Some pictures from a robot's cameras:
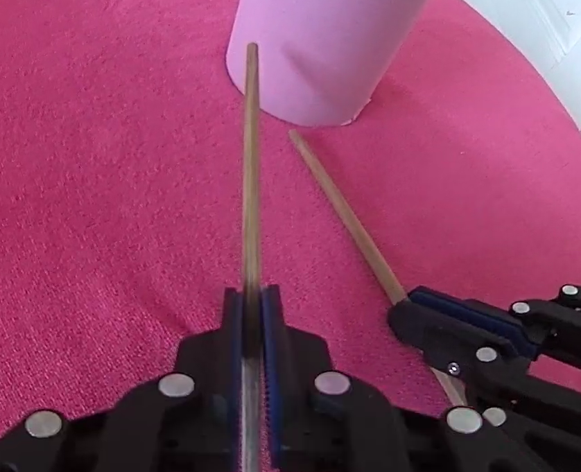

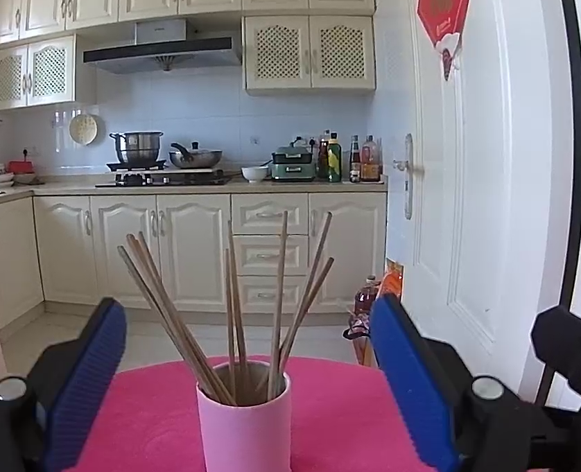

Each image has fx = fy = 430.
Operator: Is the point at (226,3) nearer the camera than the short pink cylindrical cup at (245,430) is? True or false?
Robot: false
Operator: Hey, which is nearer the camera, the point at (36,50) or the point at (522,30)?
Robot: point at (522,30)
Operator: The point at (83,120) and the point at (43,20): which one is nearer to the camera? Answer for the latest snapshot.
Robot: point at (43,20)
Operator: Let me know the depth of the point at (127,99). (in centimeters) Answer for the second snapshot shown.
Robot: 249.7
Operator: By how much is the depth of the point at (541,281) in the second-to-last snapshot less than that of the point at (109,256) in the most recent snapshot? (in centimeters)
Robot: 200.7
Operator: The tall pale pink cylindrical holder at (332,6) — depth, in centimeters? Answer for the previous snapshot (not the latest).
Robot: 15.7
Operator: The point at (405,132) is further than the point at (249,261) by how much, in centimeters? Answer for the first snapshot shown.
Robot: 9.3
